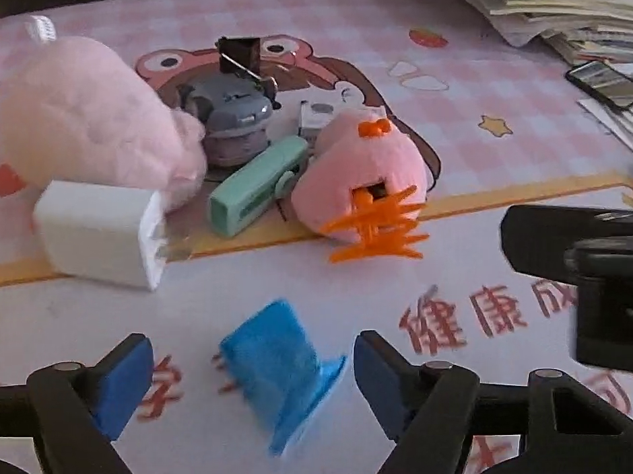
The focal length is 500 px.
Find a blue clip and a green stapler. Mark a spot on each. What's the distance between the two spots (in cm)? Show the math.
Blue clip: at (279, 370), depth ≈ 18.0 cm
Green stapler: at (259, 195), depth ≈ 24.9 cm
Offset across the image ≈ 6.8 cm
Depth offset = 24.9 - 18.0 = 6.9 cm
Distance = √(offset across the image² + depth offset²) = √(6.8² + 6.9²) = 9.7 cm
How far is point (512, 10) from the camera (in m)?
0.390
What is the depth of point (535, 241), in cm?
11.5
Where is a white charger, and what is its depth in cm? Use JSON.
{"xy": [101, 239], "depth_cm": 20.7}
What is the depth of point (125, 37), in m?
0.418
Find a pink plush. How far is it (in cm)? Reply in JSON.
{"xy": [94, 121], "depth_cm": 21.3}
